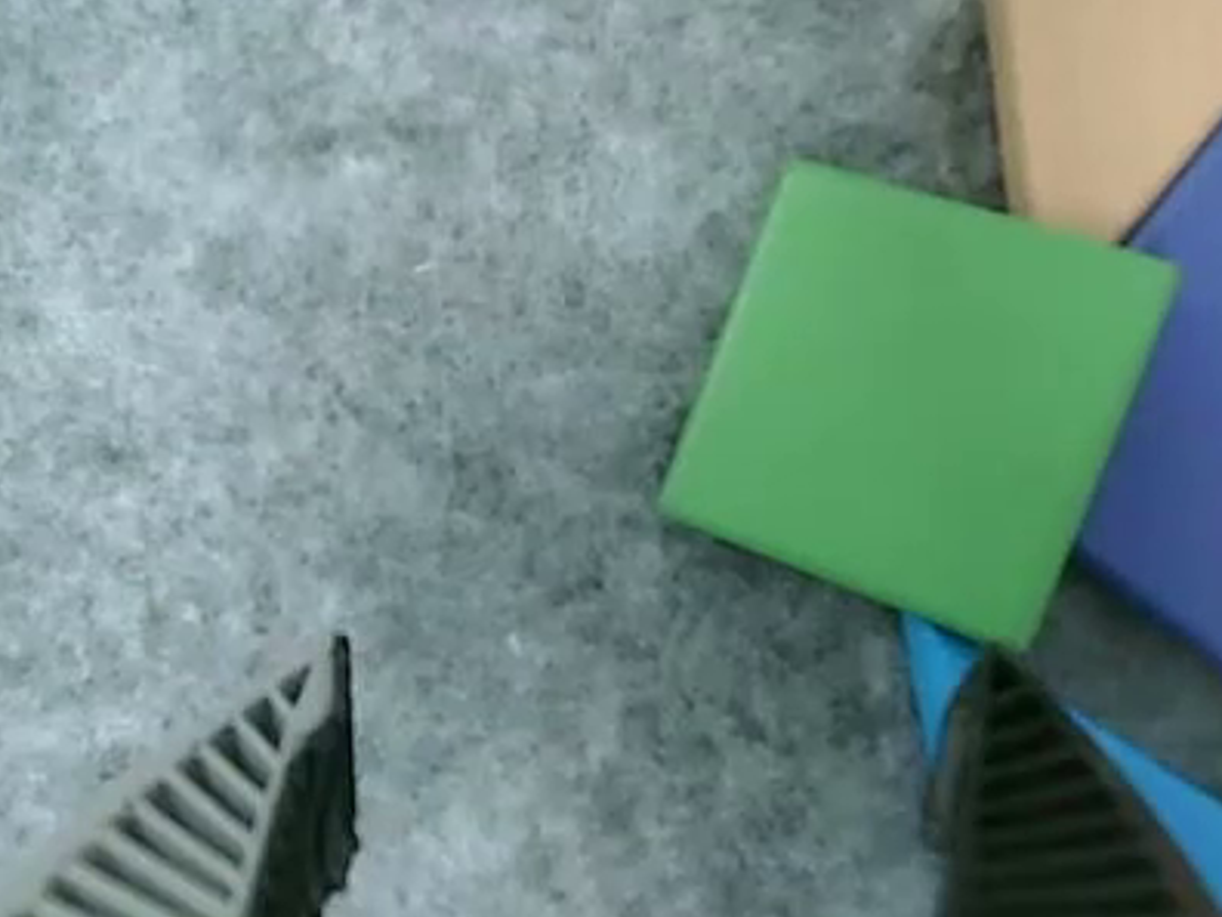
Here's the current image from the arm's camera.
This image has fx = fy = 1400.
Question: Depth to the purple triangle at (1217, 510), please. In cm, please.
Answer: 12.7 cm

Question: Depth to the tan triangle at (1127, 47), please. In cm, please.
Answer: 12.7 cm

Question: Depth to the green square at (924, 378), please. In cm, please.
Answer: 12.3 cm

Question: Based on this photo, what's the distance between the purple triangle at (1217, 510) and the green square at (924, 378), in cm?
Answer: 3.0 cm

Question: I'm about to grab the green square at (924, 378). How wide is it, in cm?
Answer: 3.4 cm

